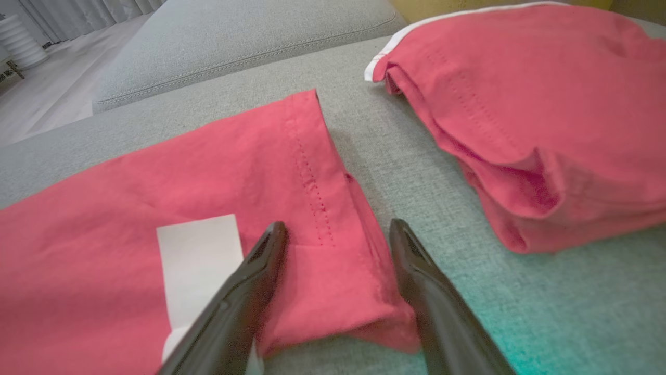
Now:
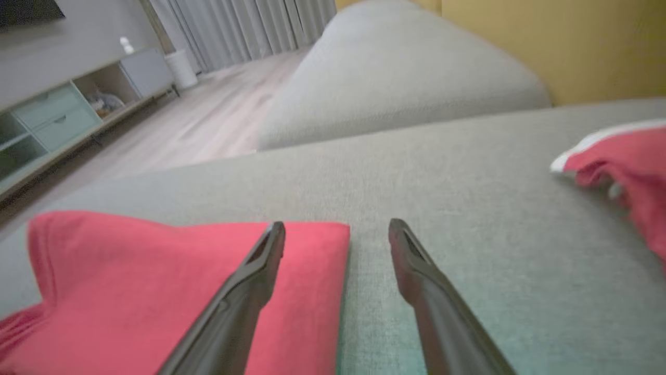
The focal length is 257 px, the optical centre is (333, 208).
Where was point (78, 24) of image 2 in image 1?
out of view
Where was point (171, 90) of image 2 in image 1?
[11, 72]
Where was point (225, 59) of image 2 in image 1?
[80, 24]
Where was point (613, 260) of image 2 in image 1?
[412, 170]
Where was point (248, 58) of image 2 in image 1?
[112, 21]
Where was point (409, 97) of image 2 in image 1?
[264, 37]
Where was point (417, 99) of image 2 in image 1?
[273, 39]
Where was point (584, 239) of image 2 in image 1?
[386, 153]
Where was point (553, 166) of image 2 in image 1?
[365, 76]
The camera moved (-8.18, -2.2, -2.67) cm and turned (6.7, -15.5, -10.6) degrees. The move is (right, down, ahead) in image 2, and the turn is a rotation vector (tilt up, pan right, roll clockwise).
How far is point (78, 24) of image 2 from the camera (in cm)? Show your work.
In image 1: out of view, so can't triangulate
Depth by eye ≈ 197.1 cm
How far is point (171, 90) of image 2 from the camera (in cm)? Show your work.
In image 1: (11, 72)
Lens distortion: too large to triangulate
Depth by eye ≈ 282.2 cm
